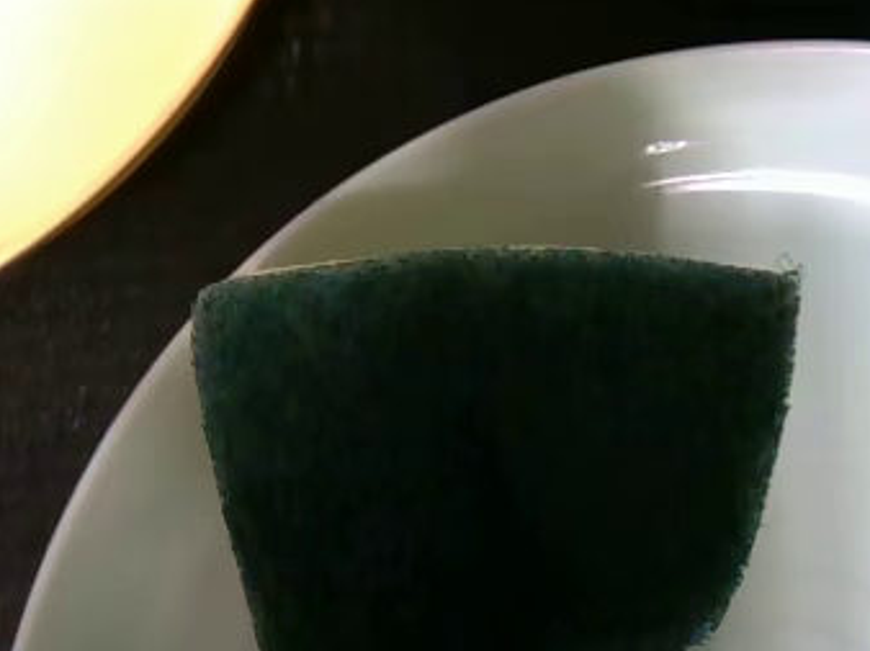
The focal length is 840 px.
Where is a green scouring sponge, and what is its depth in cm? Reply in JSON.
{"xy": [498, 412], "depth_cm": 7.5}
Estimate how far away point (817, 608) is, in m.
0.11
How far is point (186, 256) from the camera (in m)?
0.12
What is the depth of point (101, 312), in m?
0.12
